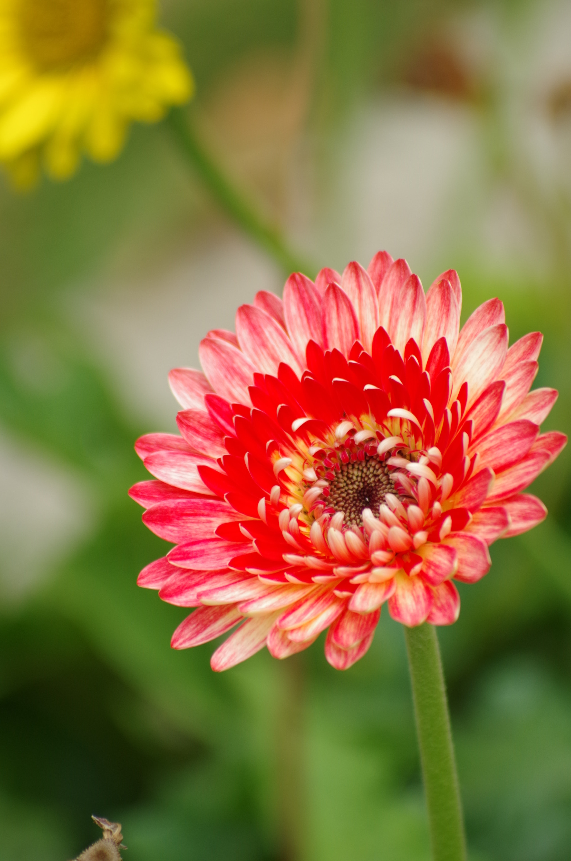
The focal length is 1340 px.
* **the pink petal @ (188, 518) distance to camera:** 11.0 inches
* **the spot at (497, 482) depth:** 10.2 inches
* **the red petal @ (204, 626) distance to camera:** 10.5 inches
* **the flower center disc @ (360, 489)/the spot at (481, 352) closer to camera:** the spot at (481, 352)
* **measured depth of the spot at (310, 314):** 11.4 inches
